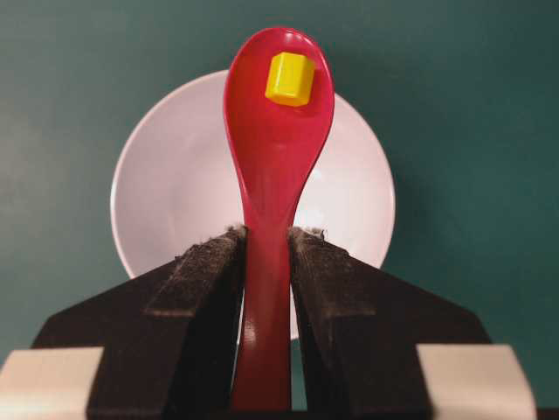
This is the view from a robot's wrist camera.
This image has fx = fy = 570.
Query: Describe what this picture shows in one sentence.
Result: A dark gripper holds a red spoon carrying a small yellow block above a white bowl on a dark green surface.
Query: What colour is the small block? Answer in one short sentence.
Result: The small block is yellow.
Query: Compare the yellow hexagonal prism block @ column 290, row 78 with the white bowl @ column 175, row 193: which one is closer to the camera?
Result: The yellow hexagonal prism block
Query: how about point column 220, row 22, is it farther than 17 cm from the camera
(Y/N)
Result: Y
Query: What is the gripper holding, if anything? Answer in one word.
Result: Spoon
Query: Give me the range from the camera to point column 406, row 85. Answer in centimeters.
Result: 39.8 cm
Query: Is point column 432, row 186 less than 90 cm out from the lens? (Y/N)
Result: Y
